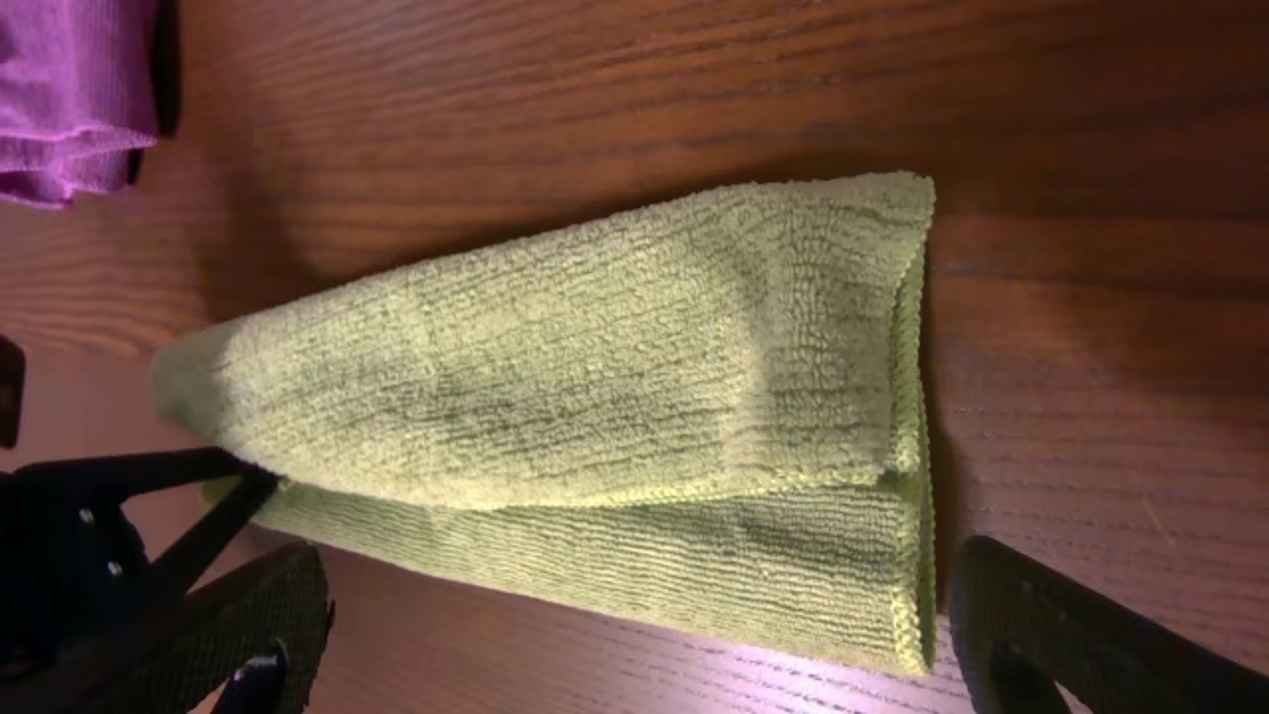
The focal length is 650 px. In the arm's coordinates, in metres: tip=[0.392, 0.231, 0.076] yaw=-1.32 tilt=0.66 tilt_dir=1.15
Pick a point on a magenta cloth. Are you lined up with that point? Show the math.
Magenta cloth: pixel (76, 90)
Going straight down, the gripper lands at: (766, 500)
Gap right in the picture ≈ -0.331 m
Gap up in the picture ≈ 0.151 m
Picture right, in the arm's axes = (cos(yaw), sin(yaw)) = (cos(-1.32), sin(-1.32)) = (0.248, -0.969)
Picture up, in the arm's axes = (-sin(yaw), cos(yaw)) = (0.969, 0.248)
Move = gap right × picture right + gap up × picture up = -0.331 × (0.248, -0.969) + 0.151 × (0.969, 0.248) = (0.064, 0.358) m
Goal = tip + move = (0.392, 0.231) + (0.064, 0.358) = (0.456, 0.589) m
Length of the move = √(0.064² + 0.358²) = 0.364 m
Lined up (within 0.02 m)? 0.364 ≥ 0.02, so no
